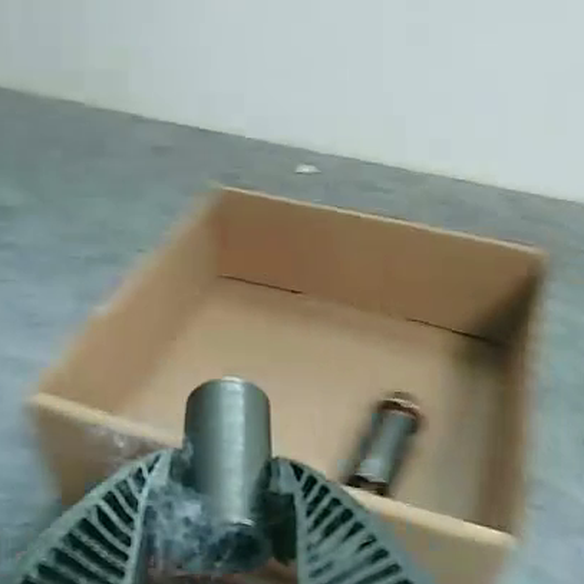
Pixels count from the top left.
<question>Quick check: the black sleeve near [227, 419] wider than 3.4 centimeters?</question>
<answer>No</answer>
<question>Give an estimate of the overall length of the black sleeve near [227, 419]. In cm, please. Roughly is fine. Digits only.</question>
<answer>4</answer>
